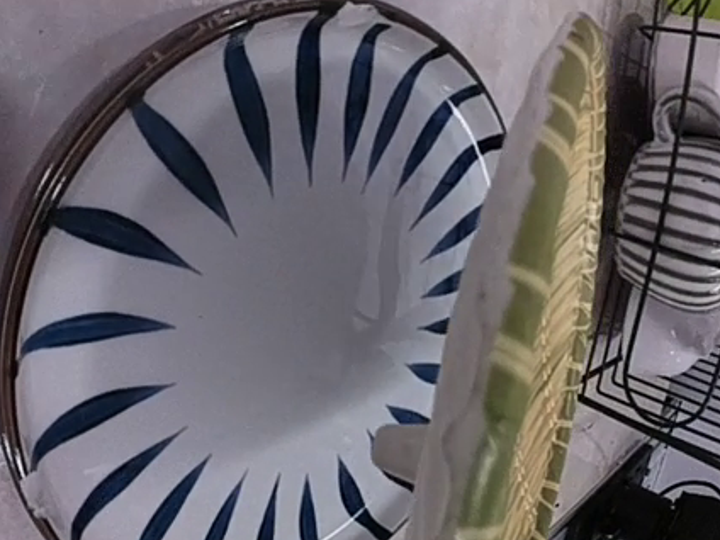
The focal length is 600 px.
viewer distance to the spot at pixel 637,245 (millimetres): 303
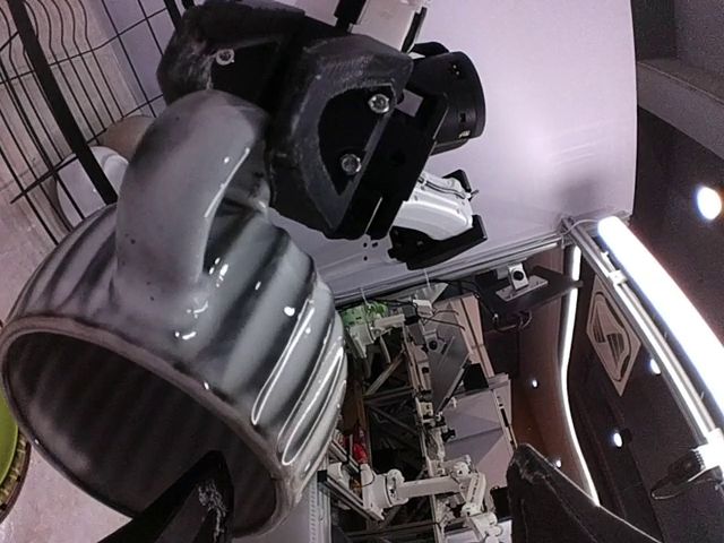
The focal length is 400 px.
viewer distance to the spot at pixel 205,396 (millimetres): 70
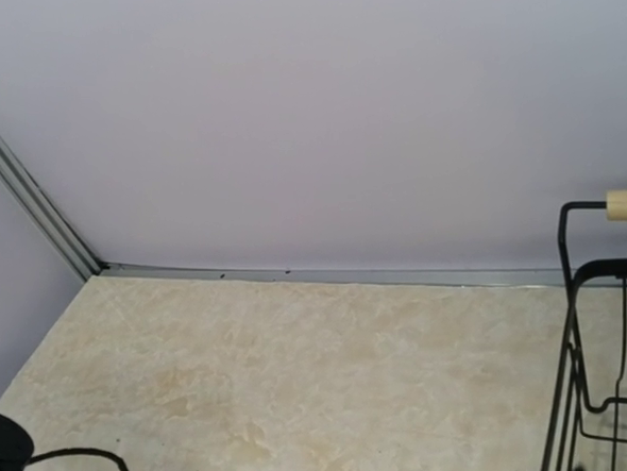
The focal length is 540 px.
viewer distance to the spot at pixel 379,161 (millimetres): 533
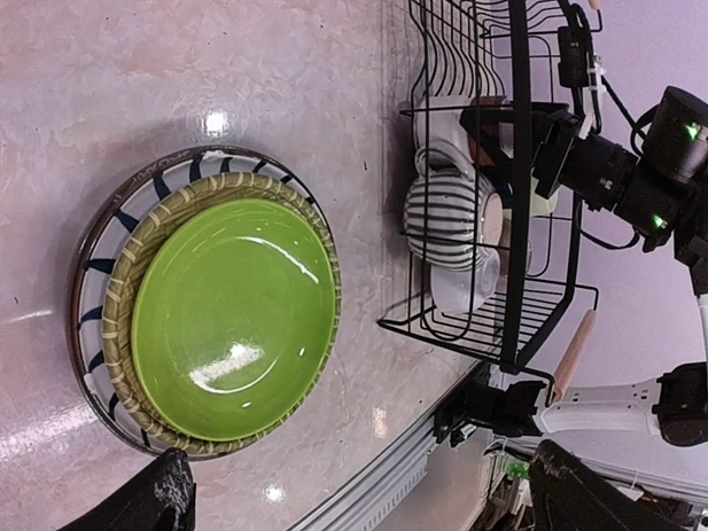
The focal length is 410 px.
viewer distance to the spot at pixel 660,44 (millimetres): 470
